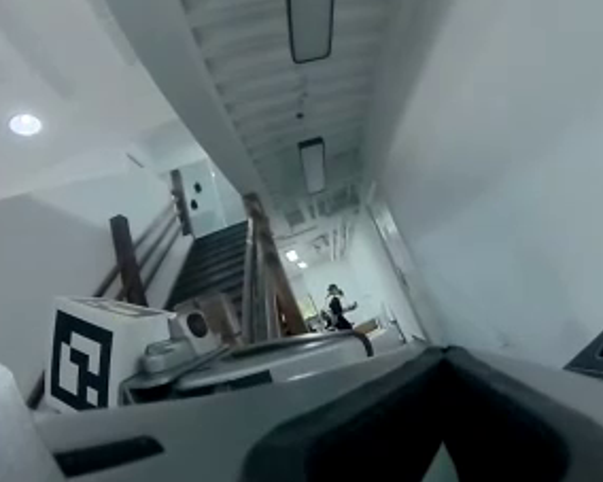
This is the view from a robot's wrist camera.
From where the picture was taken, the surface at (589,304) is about 88 cm away.
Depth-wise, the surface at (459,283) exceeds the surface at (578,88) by 156 cm.
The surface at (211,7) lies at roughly 145 cm from the camera.
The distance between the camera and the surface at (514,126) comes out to 95 cm.
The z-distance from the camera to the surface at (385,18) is 169 cm.
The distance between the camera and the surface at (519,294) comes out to 138 cm.
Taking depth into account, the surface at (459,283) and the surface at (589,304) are 129 cm apart.
